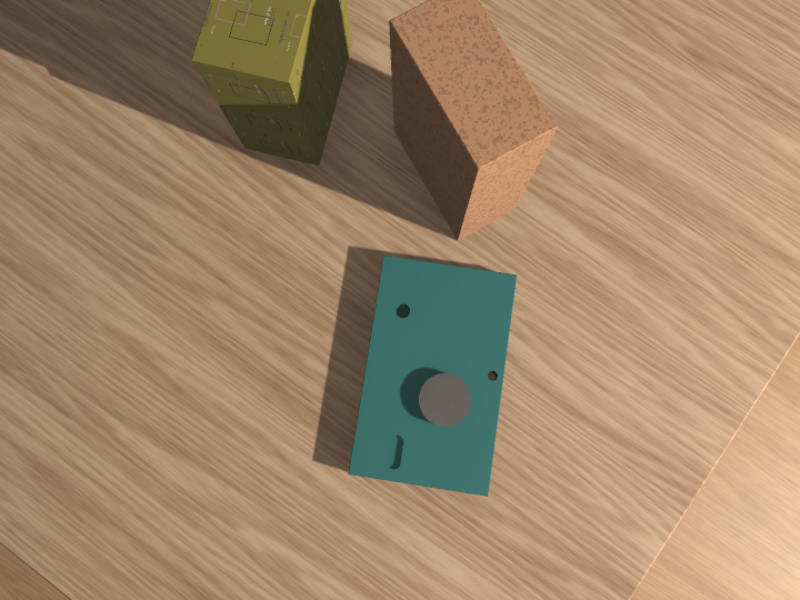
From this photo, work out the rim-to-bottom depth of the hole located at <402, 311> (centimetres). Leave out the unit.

1.1

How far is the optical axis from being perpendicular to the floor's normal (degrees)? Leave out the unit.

81

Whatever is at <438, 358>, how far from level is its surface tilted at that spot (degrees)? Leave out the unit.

0

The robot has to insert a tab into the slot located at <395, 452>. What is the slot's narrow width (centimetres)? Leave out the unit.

1.1

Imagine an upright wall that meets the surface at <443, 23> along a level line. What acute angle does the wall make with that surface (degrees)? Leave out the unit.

90

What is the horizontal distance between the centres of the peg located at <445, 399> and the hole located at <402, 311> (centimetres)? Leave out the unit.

8.5

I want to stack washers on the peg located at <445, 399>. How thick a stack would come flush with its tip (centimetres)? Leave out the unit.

0.9

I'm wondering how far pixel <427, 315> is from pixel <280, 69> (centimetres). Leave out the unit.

24.0

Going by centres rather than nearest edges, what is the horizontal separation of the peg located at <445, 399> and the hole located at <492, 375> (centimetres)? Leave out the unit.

4.6

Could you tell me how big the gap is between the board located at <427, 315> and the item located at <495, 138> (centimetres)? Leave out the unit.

2.7

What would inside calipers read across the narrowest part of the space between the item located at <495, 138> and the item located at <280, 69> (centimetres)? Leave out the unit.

6.0

